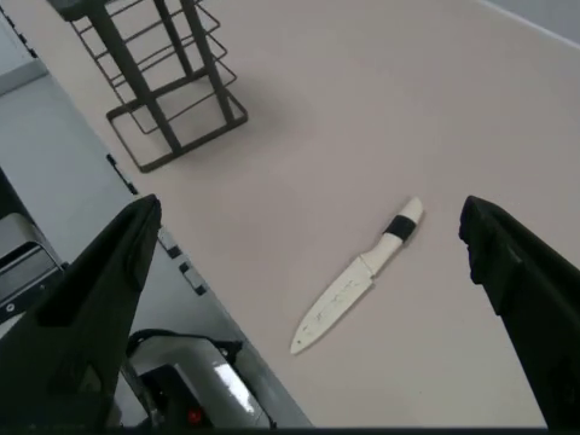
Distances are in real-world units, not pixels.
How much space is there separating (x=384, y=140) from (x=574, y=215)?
20.4 cm

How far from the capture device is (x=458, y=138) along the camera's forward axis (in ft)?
1.466

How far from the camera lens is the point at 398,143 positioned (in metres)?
0.453

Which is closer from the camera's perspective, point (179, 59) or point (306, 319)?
point (306, 319)

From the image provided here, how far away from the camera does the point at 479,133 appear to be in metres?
0.448

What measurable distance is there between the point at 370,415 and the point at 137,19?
2.119ft

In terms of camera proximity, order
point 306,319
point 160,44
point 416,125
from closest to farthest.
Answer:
point 306,319
point 416,125
point 160,44

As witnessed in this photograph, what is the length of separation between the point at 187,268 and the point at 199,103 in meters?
0.227

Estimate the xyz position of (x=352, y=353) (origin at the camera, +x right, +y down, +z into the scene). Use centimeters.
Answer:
(5.5, 12.1, 35.2)

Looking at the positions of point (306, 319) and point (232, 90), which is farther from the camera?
point (232, 90)

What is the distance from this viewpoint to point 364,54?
20.76 inches

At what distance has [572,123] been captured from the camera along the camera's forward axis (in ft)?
1.446

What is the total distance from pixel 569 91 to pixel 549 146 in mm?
91

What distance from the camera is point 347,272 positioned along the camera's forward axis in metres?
0.381

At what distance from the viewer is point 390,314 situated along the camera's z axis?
364mm

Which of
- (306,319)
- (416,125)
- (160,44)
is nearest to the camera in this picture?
(306,319)

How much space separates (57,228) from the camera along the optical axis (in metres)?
1.369

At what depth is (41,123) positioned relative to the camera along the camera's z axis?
160.0 centimetres

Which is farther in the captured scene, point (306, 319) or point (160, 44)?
point (160, 44)

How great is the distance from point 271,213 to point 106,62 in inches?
14.62

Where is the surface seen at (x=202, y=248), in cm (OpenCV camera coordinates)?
(-9.3, 3.3, 41.7)

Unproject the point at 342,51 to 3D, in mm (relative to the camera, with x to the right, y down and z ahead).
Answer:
(71, -226, 536)

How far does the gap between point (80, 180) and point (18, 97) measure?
60.1 cm
